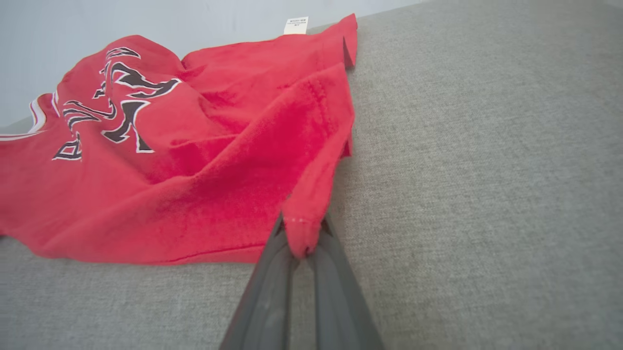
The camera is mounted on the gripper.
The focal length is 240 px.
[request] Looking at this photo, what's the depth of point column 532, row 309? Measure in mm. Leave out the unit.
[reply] 80
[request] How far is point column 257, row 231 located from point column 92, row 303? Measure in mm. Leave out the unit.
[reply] 95
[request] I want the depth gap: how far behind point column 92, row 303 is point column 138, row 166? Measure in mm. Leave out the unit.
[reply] 42
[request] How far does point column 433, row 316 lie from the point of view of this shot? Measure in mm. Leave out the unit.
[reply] 86
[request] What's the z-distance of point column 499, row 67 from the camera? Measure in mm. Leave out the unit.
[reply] 157
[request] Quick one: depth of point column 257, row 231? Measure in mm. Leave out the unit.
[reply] 116
